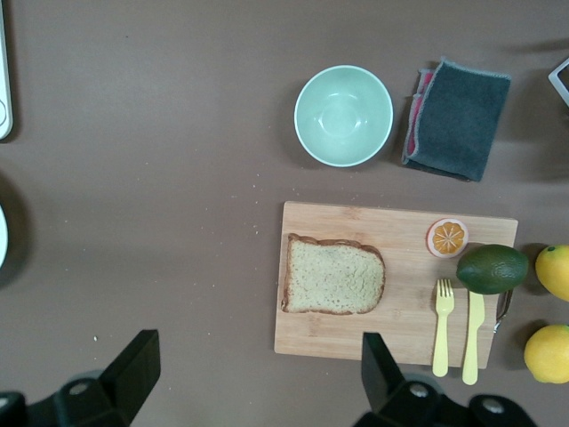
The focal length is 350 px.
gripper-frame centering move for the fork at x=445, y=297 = right 24.2 cm, down 9.6 cm
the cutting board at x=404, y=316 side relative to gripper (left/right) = right
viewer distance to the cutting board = 51.1 cm
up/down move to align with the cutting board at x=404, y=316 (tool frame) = down 13.1 cm
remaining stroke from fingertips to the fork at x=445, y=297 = 31.6 cm
